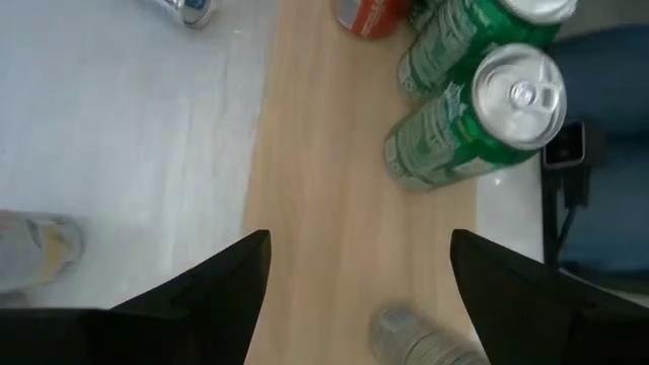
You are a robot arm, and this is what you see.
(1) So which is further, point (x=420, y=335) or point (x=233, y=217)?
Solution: point (x=233, y=217)
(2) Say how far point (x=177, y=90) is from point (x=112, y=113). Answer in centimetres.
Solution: roughly 5.8 centimeters
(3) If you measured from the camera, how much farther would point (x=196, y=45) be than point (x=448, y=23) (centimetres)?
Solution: roughly 10.0 centimeters
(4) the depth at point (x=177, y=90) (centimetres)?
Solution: roughly 29.4 centimeters
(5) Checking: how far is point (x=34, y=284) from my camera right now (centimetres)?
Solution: roughly 23.4 centimeters
